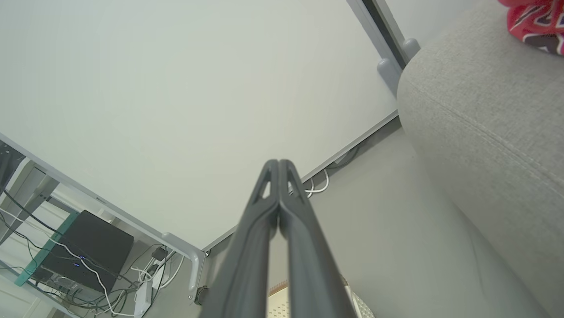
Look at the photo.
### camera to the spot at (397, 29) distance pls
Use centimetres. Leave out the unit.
61.6

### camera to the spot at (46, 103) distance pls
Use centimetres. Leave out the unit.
63.7

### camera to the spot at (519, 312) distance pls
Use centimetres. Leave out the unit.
36.1

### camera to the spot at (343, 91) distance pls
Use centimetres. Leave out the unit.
69.2

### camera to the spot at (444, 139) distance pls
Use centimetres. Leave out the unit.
28.9

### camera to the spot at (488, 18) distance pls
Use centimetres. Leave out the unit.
28.9

